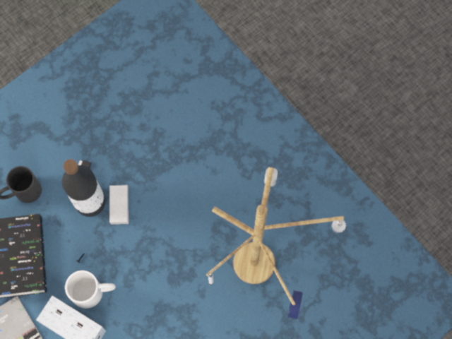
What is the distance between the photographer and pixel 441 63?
319.0 centimetres

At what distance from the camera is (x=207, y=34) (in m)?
2.38

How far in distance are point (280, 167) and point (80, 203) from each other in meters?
0.51

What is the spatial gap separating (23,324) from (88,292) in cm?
16.7

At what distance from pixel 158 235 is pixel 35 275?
307mm

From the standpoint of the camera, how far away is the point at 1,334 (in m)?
2.13

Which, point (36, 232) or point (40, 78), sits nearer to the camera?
point (36, 232)

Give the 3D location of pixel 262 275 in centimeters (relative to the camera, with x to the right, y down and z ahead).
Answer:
(8.7, 25.3, 217.4)

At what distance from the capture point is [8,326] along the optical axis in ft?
7.02

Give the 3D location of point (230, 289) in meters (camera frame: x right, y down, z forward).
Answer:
(0.011, 0.289, 2.177)

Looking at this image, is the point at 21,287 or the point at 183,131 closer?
the point at 21,287

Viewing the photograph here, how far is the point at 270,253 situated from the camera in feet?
7.18

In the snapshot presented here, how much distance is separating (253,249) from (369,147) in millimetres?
1194

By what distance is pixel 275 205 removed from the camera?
7.346 ft

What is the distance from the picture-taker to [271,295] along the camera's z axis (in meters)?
2.17

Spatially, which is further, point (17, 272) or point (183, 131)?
point (183, 131)

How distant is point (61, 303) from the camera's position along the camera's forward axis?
2.09 metres
